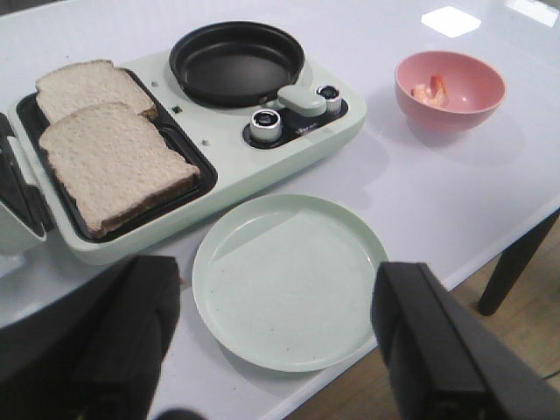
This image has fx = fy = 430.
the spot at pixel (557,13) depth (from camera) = 30.7 inches
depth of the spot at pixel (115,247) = 14.8 inches
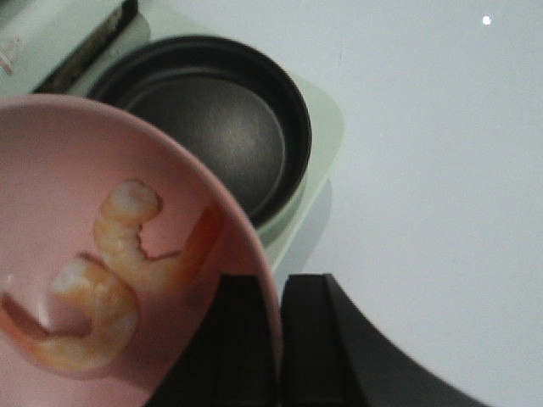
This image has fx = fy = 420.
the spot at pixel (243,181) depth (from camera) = 12.1 inches
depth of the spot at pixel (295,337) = 3.4 inches
